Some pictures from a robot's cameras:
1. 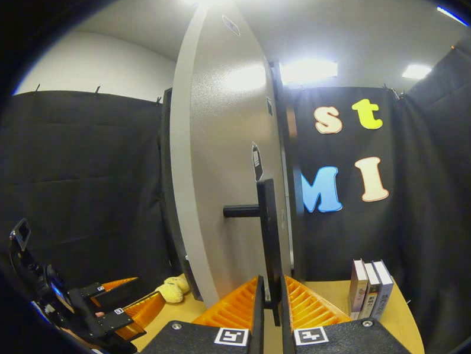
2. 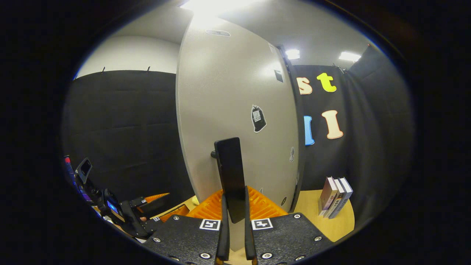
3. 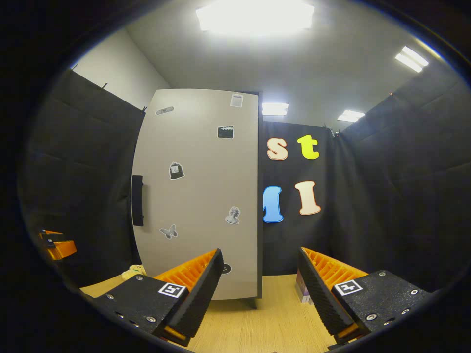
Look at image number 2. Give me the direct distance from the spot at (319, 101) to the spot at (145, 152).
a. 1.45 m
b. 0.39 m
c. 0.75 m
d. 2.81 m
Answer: a.
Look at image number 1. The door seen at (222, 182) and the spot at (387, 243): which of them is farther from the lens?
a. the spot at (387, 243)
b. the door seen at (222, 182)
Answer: a.
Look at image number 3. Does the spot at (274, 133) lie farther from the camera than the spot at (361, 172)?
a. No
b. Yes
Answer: b.
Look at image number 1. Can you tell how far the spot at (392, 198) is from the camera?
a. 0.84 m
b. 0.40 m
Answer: a.
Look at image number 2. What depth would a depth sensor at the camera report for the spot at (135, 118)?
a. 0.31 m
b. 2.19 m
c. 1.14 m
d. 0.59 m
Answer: d.
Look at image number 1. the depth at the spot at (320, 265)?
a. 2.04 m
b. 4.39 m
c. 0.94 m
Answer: c.
